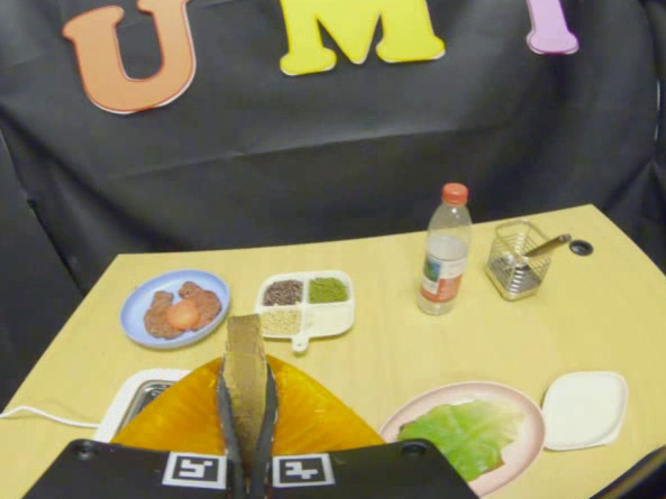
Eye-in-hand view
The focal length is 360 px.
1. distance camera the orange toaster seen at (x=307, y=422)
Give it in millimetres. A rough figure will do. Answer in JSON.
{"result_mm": 99}
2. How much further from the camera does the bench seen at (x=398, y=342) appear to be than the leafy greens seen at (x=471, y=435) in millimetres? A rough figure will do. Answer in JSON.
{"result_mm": 190}
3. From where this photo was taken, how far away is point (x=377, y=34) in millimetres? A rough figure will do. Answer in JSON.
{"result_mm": 612}
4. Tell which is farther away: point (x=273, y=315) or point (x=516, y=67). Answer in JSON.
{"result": "point (x=516, y=67)"}
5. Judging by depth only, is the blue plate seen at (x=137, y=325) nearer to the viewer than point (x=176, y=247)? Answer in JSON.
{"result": true}
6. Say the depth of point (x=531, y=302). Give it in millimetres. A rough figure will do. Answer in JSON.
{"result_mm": 556}
